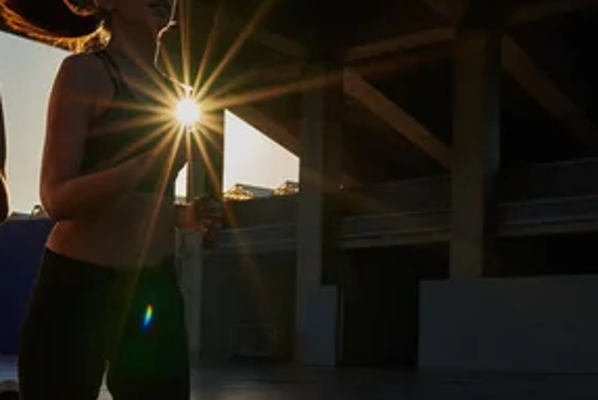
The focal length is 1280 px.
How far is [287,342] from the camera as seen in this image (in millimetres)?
35489

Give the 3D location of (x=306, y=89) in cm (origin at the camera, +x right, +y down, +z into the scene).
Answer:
(19, -295, 3426)

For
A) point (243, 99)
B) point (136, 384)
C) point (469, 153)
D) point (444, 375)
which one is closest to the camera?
point (136, 384)

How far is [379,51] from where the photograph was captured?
33602mm

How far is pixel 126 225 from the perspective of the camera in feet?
11.3

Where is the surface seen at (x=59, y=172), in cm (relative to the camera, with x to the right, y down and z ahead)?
(-64, -7, 340)

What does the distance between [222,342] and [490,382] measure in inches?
586

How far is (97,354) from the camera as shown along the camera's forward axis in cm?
338

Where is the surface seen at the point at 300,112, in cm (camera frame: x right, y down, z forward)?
(2, -261, 3832)

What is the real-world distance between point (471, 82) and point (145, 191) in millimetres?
27694

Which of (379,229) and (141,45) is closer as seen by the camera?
(141,45)

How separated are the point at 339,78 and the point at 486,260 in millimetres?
7010

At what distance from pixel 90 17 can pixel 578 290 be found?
2499 cm

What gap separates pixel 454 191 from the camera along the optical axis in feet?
100

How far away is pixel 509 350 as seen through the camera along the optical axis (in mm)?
28858

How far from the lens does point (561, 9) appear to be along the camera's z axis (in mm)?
29702

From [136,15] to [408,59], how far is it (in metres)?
30.1

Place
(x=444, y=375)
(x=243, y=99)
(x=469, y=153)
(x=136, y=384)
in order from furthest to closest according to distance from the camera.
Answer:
(x=243, y=99), (x=469, y=153), (x=444, y=375), (x=136, y=384)

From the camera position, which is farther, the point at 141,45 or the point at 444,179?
the point at 444,179

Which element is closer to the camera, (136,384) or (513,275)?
(136,384)

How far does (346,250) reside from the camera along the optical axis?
33699mm

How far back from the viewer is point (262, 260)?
3627 centimetres

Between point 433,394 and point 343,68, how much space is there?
17856 millimetres
